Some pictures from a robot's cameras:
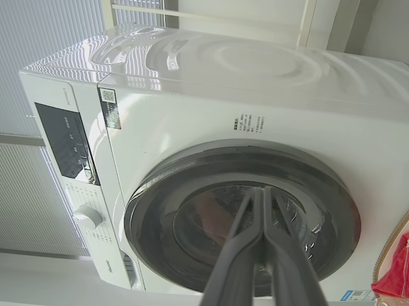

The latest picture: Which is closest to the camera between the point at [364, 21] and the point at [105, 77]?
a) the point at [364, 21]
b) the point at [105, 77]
b)
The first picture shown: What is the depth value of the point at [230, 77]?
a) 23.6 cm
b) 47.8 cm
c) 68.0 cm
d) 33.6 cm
b)
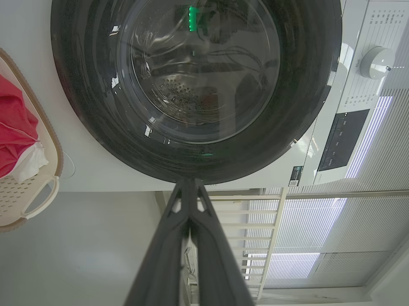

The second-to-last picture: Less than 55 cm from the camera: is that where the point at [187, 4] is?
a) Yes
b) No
b)
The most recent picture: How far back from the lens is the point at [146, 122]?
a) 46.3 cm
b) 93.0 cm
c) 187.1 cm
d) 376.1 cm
a)
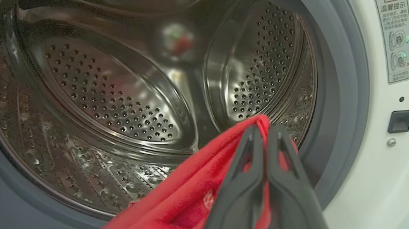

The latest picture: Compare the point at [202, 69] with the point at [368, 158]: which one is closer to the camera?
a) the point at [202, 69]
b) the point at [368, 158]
b)
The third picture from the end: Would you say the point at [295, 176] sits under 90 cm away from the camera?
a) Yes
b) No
a)
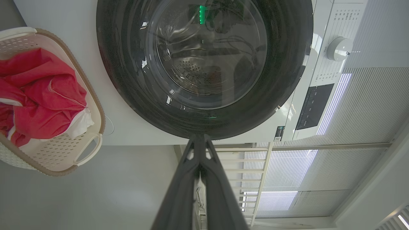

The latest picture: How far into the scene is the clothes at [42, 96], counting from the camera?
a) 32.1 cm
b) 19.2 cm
a)
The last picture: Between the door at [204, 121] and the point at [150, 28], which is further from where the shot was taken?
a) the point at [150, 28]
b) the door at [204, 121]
b)
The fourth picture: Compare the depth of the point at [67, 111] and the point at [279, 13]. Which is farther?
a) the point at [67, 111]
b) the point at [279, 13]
a)
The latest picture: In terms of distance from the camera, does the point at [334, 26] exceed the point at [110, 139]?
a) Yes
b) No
b)
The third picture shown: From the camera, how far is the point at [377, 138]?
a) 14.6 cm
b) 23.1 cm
b)
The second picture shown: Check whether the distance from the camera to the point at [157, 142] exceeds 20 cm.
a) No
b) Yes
b)
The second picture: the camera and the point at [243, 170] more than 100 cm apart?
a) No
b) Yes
a)
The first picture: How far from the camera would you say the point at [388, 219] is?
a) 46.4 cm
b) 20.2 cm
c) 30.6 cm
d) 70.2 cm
a)
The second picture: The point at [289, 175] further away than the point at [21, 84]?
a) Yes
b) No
a)
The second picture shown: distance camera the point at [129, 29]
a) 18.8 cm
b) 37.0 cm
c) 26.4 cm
b)
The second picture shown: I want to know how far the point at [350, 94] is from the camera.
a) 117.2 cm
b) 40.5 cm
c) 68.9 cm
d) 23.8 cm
b)
